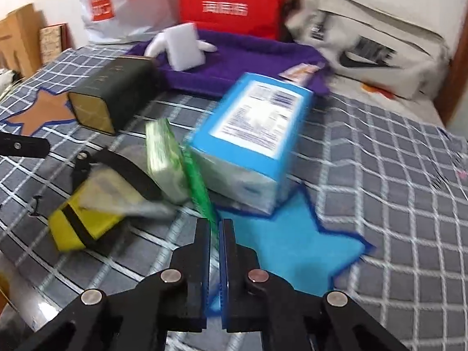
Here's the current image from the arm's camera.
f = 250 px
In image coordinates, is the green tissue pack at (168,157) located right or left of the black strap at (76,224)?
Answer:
right
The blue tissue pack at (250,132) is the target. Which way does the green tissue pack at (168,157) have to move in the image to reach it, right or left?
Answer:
right
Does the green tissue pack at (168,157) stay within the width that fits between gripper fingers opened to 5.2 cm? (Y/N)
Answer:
Y.
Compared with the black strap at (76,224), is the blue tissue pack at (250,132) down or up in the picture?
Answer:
up
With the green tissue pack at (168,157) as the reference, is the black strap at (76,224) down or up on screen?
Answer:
down
